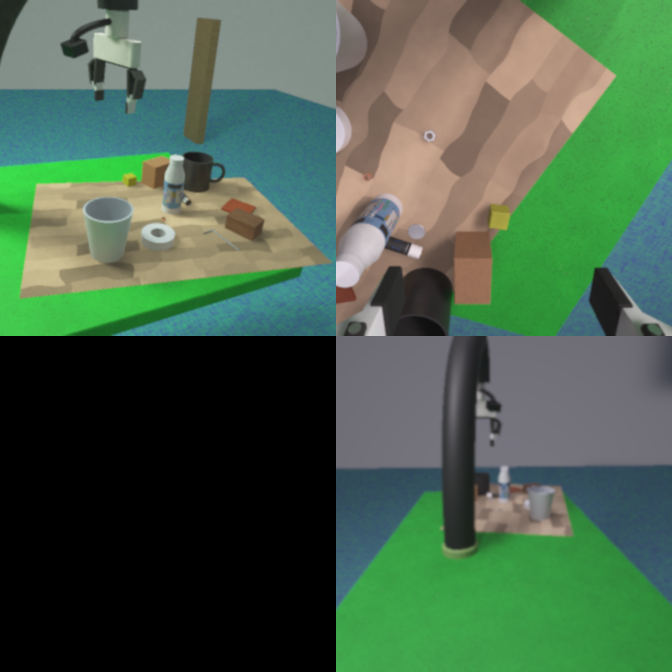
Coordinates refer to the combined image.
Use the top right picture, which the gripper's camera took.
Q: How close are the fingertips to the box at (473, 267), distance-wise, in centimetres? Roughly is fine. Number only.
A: 21
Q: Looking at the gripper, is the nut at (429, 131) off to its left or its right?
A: left
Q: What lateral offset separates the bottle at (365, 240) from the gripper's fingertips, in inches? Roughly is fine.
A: left 5
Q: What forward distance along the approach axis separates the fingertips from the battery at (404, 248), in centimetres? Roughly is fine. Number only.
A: 21
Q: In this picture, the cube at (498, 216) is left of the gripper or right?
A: right
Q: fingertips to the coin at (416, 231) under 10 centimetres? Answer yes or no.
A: no
